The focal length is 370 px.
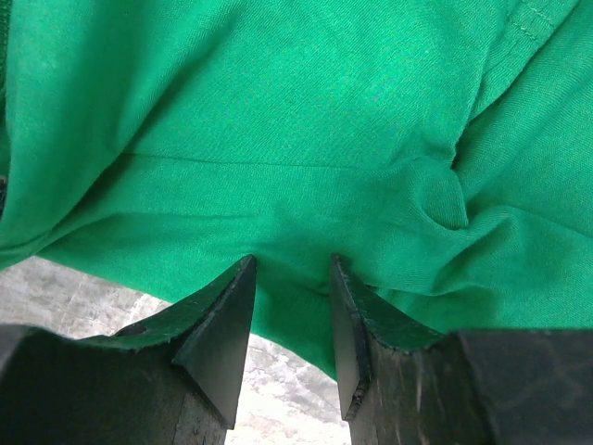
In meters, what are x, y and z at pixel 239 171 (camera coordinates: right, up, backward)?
(-0.025, 0.019, -0.139)

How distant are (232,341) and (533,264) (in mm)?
103

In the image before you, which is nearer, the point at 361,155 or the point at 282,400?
the point at 361,155

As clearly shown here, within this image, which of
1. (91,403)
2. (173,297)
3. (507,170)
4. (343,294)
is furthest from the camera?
(173,297)

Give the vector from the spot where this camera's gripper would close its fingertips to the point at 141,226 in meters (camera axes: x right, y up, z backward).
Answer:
(-0.063, 0.016, -0.003)

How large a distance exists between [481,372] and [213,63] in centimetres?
12.8

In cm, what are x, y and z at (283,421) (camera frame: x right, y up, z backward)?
(-1.0, -9.8, -17.6)

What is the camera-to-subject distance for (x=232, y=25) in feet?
0.403

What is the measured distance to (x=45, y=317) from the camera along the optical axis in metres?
0.179

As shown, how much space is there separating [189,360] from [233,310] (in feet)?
0.133

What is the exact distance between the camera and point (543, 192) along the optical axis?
0.409 feet

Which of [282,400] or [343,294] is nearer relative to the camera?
[343,294]

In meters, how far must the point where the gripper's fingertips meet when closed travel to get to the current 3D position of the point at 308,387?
0.062

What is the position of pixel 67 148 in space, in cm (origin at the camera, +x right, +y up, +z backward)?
(-8.0, 2.4, -12.1)

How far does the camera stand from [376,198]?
0.133 m

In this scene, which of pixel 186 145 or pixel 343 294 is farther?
pixel 186 145

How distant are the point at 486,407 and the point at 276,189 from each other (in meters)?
0.115

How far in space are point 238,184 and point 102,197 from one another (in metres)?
0.057

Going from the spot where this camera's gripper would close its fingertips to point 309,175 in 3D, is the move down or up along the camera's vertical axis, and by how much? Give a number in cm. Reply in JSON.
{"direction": "up", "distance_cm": 3.5}

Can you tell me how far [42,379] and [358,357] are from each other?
5.1cm

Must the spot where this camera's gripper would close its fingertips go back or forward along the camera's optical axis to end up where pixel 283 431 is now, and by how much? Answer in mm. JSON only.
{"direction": "forward", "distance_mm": 29}

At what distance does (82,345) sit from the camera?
0.041m

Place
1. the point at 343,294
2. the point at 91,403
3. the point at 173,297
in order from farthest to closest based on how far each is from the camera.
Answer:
the point at 173,297, the point at 343,294, the point at 91,403

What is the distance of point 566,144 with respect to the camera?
0.397 feet

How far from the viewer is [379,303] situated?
0.313 ft

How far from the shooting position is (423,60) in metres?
0.117

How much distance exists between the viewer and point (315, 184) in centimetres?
13.5
